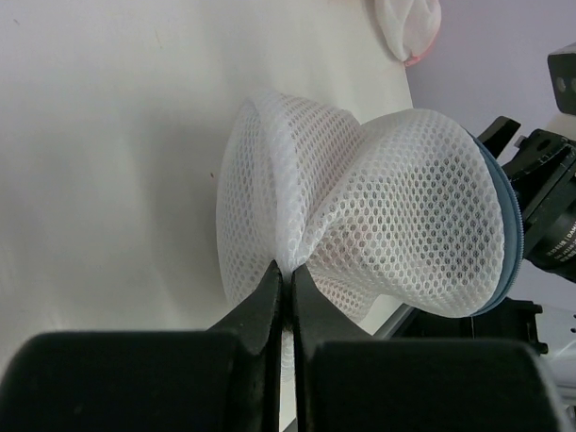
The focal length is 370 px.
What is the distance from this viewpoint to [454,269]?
6.25 inches

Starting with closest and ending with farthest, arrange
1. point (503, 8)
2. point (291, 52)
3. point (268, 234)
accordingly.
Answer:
point (268, 234)
point (291, 52)
point (503, 8)

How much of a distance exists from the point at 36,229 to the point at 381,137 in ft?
0.545

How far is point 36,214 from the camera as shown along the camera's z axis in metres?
0.176

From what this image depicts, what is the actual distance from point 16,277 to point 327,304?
0.150m

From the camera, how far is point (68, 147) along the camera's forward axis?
19.2 cm

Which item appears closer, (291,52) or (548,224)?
(548,224)

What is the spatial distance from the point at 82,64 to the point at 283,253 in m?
0.169

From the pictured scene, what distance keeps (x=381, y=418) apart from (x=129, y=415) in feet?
0.068

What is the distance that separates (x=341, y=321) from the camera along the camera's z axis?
0.279ft

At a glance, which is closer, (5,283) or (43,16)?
(5,283)

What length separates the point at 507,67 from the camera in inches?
26.60

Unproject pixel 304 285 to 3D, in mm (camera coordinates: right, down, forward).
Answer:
(5, 21, 112)

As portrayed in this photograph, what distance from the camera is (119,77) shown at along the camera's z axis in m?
0.223

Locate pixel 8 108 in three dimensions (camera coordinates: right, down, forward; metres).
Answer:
(-0.132, -0.051, 0.174)

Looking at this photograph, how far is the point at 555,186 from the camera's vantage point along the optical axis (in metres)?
0.201

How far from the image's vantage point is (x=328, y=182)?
0.143 meters

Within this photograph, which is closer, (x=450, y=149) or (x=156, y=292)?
(x=450, y=149)

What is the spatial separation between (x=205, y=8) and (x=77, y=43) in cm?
12.1

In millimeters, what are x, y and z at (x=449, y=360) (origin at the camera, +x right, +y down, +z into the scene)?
(14, 13, 33)

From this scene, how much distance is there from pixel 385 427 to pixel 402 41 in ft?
2.189

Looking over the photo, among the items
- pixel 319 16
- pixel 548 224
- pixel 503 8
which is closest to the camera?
pixel 548 224

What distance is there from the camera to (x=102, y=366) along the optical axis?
3.3cm
